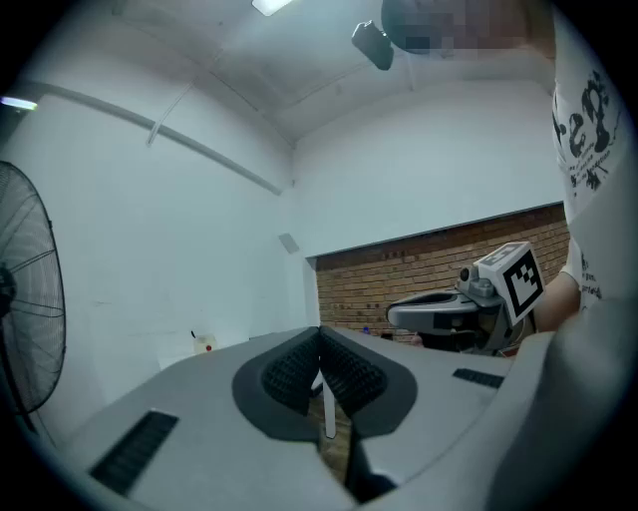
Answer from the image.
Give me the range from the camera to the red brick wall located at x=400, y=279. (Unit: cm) It's about 125.6 cm away.
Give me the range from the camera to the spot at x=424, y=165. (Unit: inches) That's 44.7 in.
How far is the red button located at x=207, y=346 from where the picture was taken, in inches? 27.8 in, roughly.
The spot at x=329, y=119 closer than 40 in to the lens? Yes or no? no
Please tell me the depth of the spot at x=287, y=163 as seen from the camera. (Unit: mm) 1842 mm or so.
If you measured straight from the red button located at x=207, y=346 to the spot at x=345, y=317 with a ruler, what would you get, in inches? roughly 47.0 in
